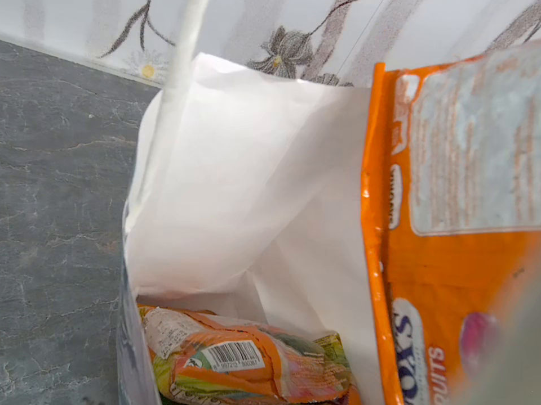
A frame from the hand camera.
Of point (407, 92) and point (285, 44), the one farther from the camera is point (285, 44).
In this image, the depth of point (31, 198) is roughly 0.348 metres.
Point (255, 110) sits 0.164 metres from the camera.
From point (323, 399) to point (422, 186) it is 0.159 metres.
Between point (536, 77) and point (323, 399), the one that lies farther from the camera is point (323, 399).
